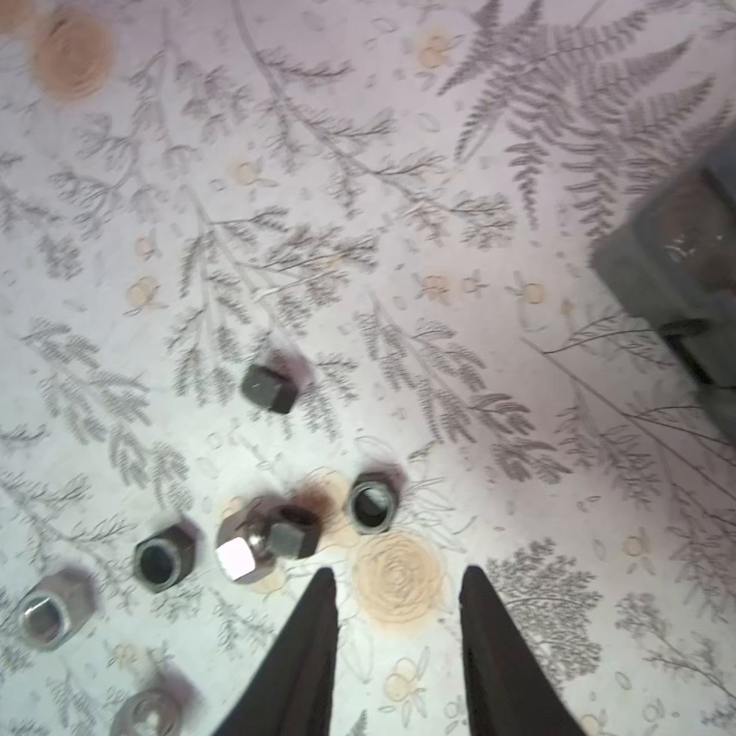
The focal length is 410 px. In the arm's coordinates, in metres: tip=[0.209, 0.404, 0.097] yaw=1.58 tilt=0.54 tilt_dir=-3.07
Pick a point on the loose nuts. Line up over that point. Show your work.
Loose nuts: pixel (165, 560)
Where the gripper would land: (401, 499)
Offset right in the picture ~ -0.098 m
Offset up in the picture ~ -0.023 m
Picture right, in the arm's axes = (cos(yaw), sin(yaw)) = (cos(1.58), sin(1.58)) = (-0.009, 1.000)
Picture up, in the arm's axes = (-sin(yaw), cos(yaw)) = (-1.000, -0.009)
Move = offset right * picture right + offset up * picture up = -0.098 * (-0.009, 1.000) + (-0.023) * (-1.000, -0.009) = (0.024, -0.098) m
Goal = tip + move = (0.209, 0.404) + (0.024, -0.098) = (0.233, 0.306) m
Length of the move = sqrt(0.024**2 + (-0.098)**2) = 0.101 m
Lined up already (within 0.02 m)? 0.101 >= 0.02, so no
